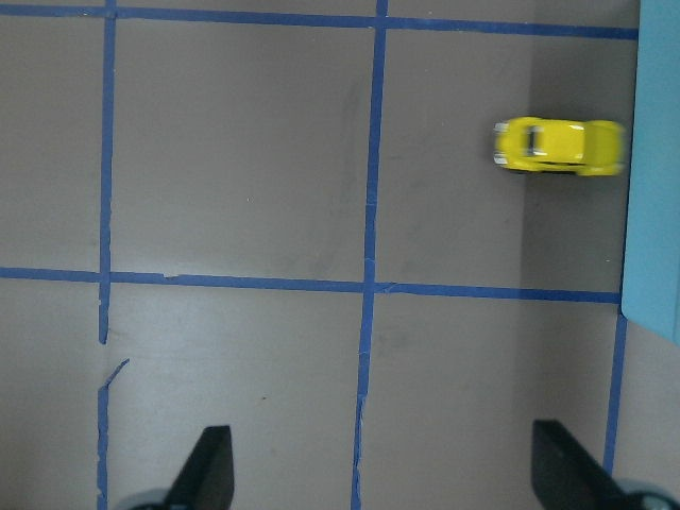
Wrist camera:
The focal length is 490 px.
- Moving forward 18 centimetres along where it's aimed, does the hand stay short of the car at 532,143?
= Yep
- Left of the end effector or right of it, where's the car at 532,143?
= right
